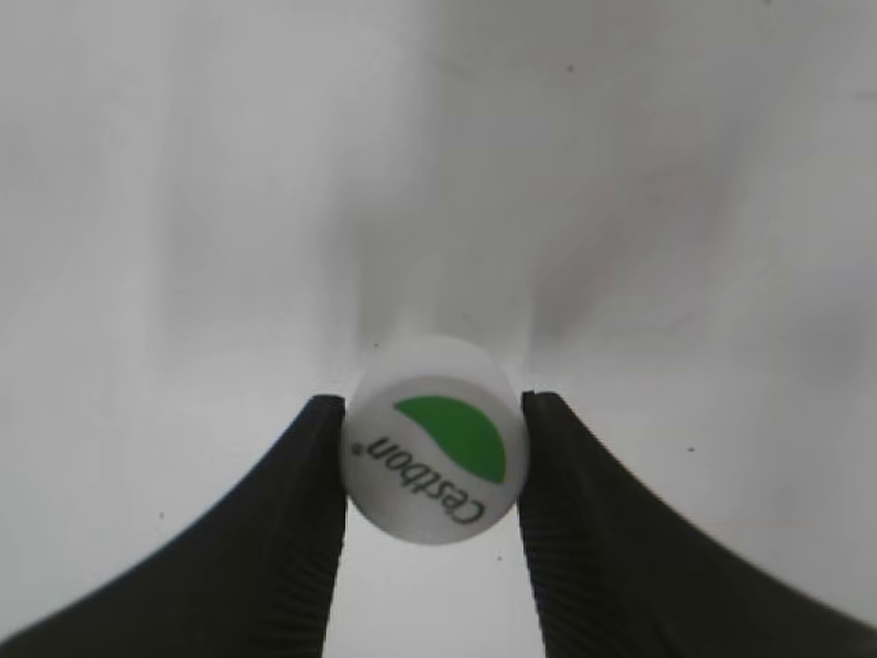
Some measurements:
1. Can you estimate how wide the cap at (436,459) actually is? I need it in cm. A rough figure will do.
I'd estimate 3 centimetres.
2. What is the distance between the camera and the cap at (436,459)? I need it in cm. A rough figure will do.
I'd estimate 11 centimetres.
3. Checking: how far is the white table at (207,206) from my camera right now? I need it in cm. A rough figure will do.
Around 14 centimetres.
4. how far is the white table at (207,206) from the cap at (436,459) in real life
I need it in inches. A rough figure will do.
Roughly 3 inches.
